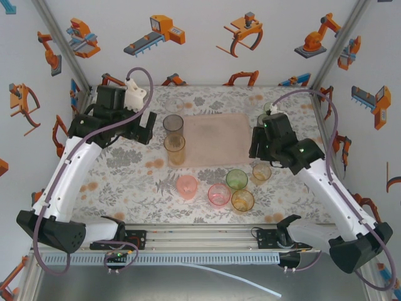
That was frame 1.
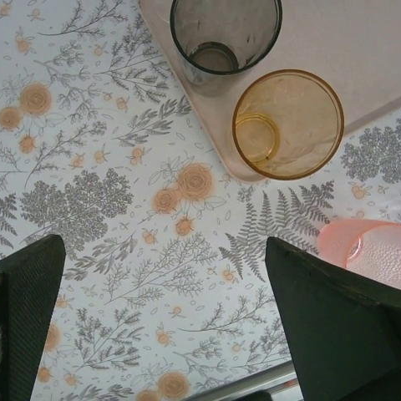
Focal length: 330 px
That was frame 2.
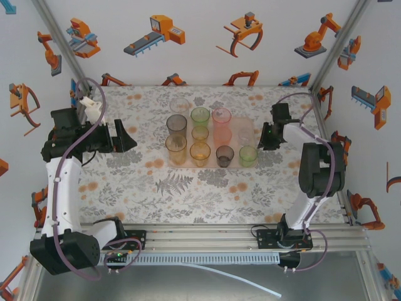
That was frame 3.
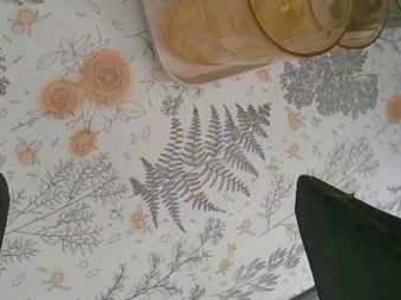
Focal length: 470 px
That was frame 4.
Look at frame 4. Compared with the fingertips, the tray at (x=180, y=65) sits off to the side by 1.0 inches to the right.
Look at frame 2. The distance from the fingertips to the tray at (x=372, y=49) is 14.8 inches.
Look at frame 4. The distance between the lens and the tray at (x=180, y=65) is 15.8 inches.
